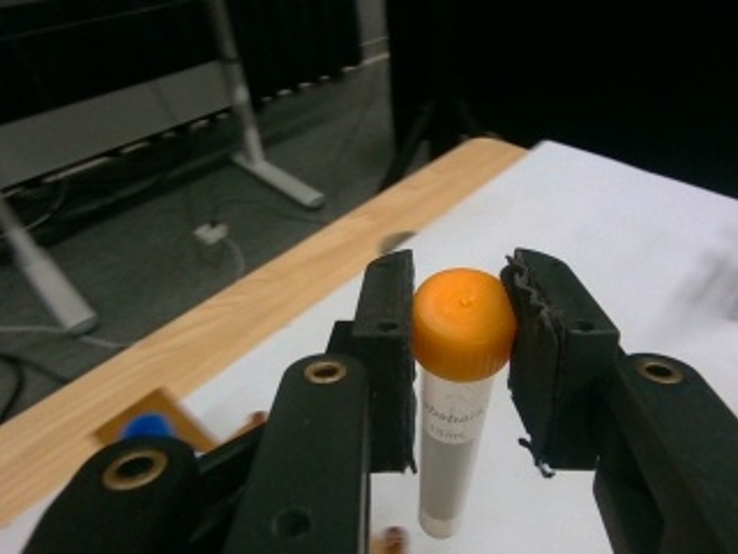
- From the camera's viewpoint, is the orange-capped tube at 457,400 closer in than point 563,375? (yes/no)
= no
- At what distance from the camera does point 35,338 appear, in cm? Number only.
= 132.2
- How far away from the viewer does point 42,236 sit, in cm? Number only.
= 166.7
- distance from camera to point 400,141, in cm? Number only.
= 159.5
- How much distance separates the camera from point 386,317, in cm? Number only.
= 7.8
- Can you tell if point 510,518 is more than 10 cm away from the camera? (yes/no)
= yes
